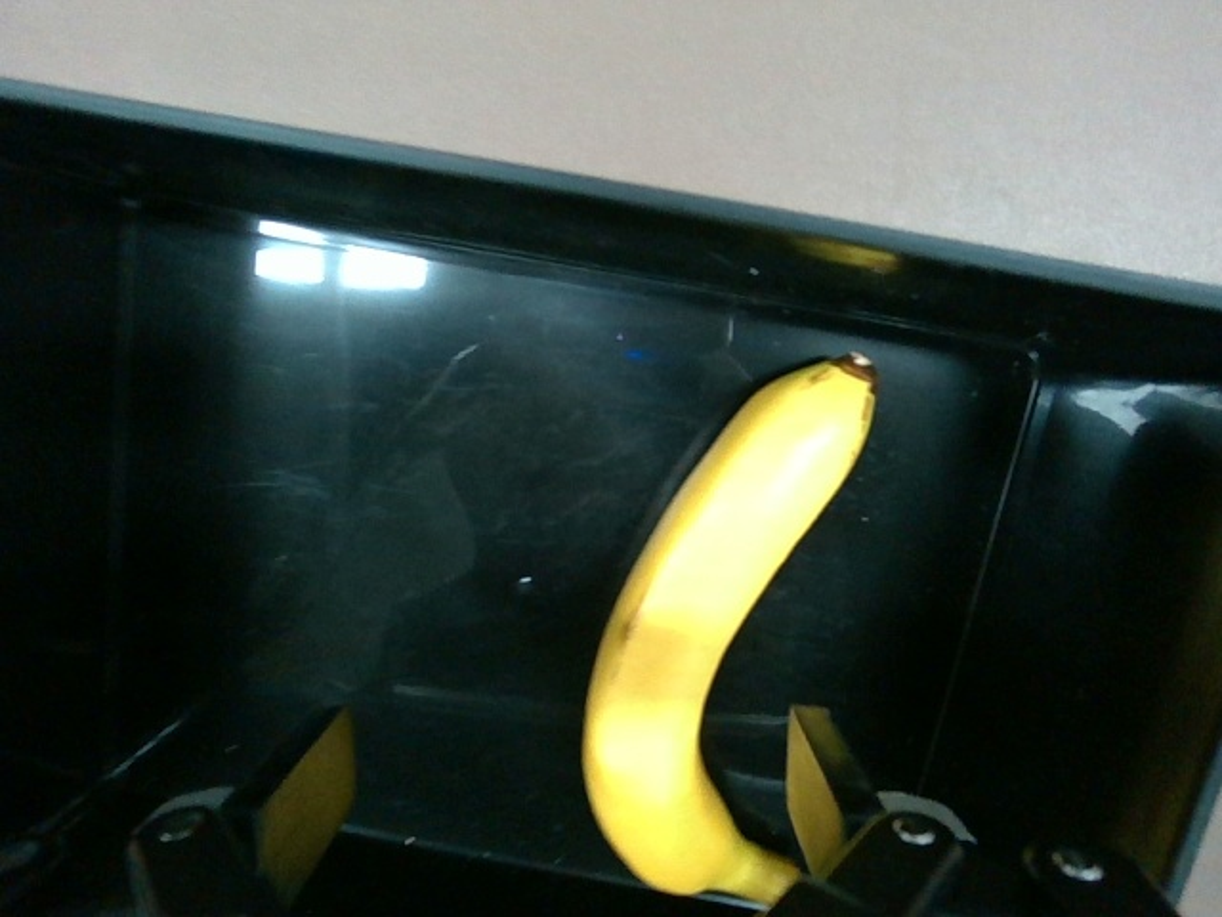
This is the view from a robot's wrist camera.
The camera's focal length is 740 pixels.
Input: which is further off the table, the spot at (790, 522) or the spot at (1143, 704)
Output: The spot at (1143, 704).
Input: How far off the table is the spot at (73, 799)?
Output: Approx. 1.5 cm.
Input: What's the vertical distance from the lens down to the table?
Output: Approx. 23.9 cm.
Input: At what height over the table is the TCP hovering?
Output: Approx. 8.8 cm.
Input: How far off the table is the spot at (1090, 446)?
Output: Approx. 2.0 cm.
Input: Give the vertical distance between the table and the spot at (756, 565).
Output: Approx. 3.5 cm.
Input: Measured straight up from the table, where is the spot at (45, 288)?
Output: Approx. 2.8 cm.
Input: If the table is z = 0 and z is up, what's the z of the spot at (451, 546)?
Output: Approx. 0.0 cm.
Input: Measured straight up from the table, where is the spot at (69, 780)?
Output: Approx. 1.7 cm.
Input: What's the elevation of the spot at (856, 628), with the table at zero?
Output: Approx. 0.0 cm.
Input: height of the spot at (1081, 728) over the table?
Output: Approx. 4.8 cm.
